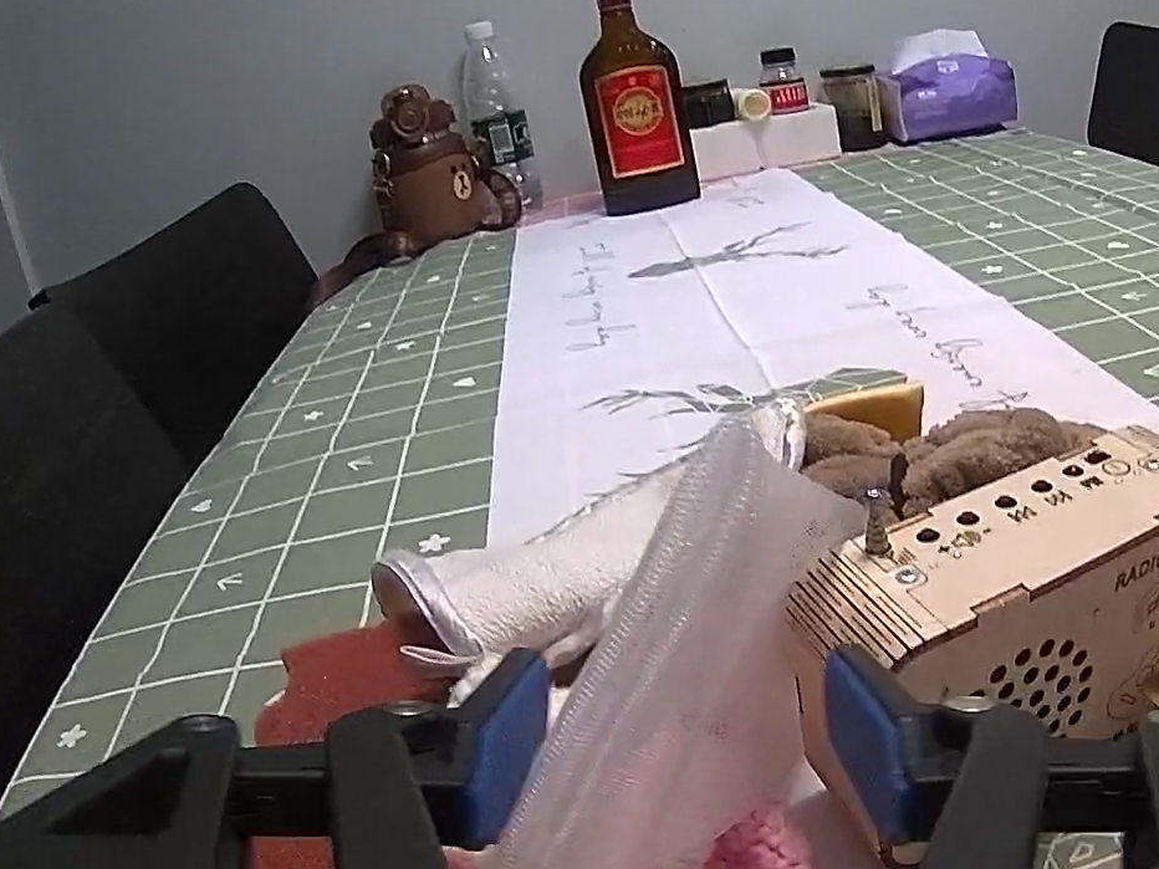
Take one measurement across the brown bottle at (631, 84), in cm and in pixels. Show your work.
Actual span ≈ 9.6 cm
Endpoints: (582, 94), (680, 75)
Apparent span = sqrt((680 - 582)^2 + (94 - 75)^2) = 100 px
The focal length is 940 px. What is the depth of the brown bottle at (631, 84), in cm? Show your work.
Distance = focal length * actual span / apparent span = 940 * 9.6 / 100 = 90.2 cm
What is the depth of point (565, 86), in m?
0.995
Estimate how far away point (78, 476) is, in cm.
42.6
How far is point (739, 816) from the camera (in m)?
0.192
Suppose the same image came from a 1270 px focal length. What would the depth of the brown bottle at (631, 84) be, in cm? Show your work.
Distance = focal length * actual span / apparent span = 1270 * 9.6 / 100 = 121.9 cm
